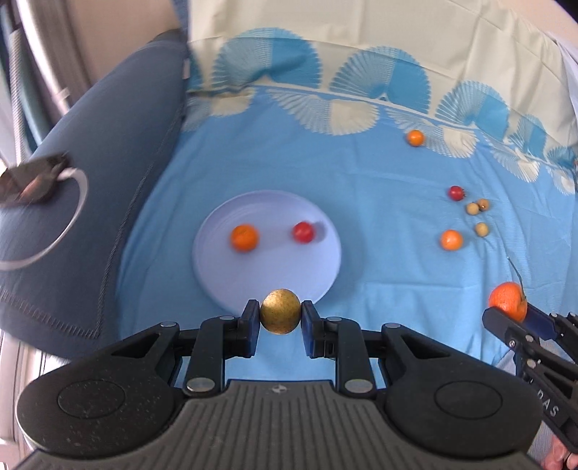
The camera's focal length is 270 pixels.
Q1. Could you figure out which of the spot at (132,72) and the spot at (472,318) is farther away?
a: the spot at (472,318)
b: the spot at (132,72)
A1. b

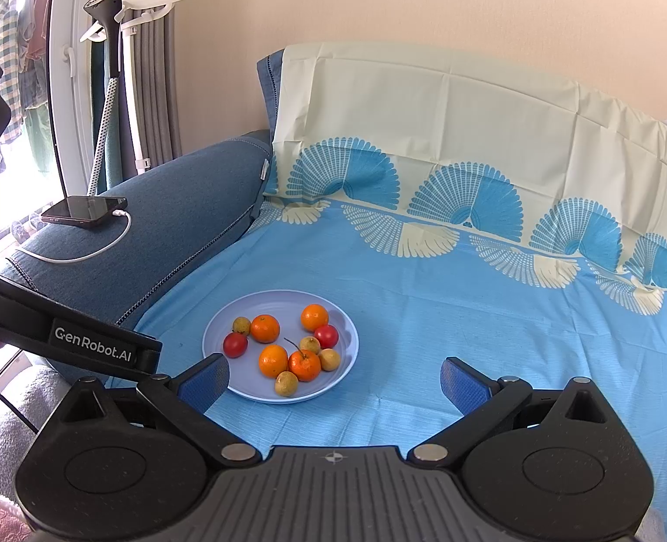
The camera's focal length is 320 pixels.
Q2. Could you figure out which of the spot at (249,257) and the spot at (584,444) is farther away?
a: the spot at (584,444)
b: the spot at (249,257)
A2. b

